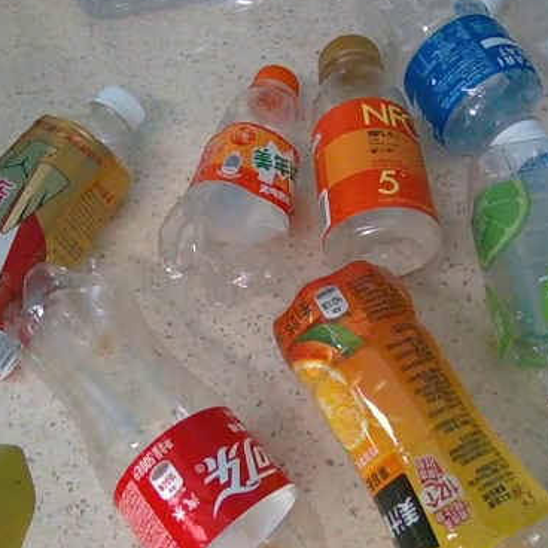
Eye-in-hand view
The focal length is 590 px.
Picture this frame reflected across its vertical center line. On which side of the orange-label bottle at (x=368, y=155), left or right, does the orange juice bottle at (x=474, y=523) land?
left
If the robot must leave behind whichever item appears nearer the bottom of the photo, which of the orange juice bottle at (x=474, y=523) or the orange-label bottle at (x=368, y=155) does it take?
the orange-label bottle
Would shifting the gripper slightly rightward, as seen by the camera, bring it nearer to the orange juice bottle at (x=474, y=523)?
yes
